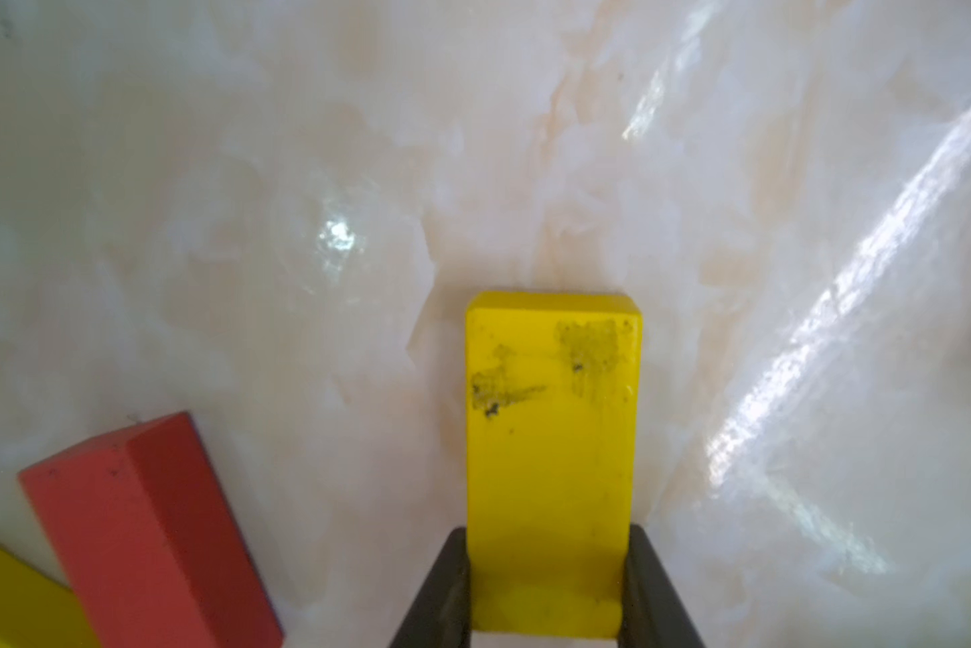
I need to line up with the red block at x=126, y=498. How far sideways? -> 0.087 meters to the left.
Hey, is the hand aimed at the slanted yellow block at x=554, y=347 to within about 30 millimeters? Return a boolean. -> False
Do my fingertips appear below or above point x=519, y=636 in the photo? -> Above.
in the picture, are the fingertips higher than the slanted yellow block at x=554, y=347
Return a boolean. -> False.
